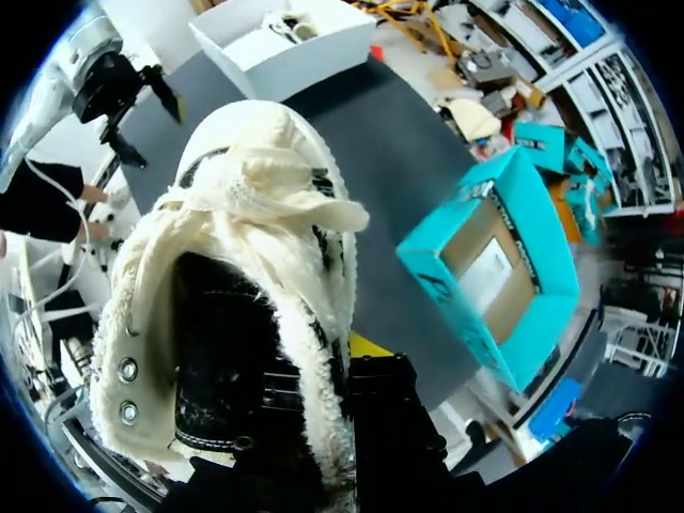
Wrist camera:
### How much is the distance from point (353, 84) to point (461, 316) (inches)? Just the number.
20.4

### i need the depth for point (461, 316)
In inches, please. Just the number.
13.0

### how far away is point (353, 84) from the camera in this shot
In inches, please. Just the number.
15.9

